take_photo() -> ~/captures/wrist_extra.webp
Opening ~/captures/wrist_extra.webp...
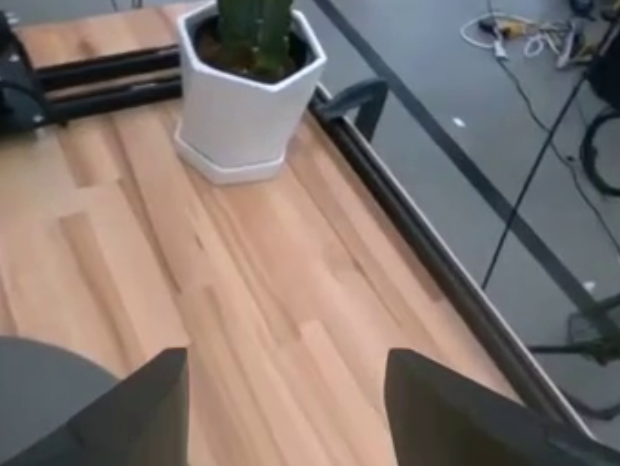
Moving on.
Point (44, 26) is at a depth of 728 mm.
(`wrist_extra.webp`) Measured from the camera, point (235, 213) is 604 mm away.
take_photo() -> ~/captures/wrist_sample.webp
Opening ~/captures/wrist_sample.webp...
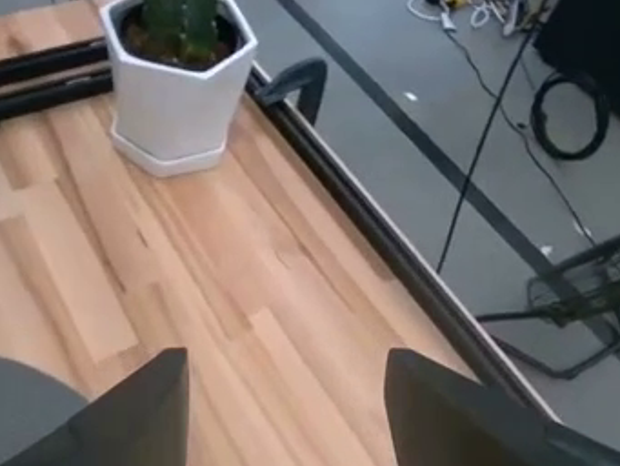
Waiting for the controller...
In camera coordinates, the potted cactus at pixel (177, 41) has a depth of 517 mm.
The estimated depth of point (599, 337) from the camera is 1659 mm.
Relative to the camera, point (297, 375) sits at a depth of 500 mm.
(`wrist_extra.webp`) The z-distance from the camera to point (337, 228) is 621 mm.
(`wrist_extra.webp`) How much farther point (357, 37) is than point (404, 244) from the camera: 1775 mm.
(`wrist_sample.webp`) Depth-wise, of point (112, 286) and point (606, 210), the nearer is point (112, 286).
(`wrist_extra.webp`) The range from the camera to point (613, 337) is 1365 mm.
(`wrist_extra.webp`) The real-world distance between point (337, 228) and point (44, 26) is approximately 458 mm.
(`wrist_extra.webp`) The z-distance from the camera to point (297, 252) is 591 mm.
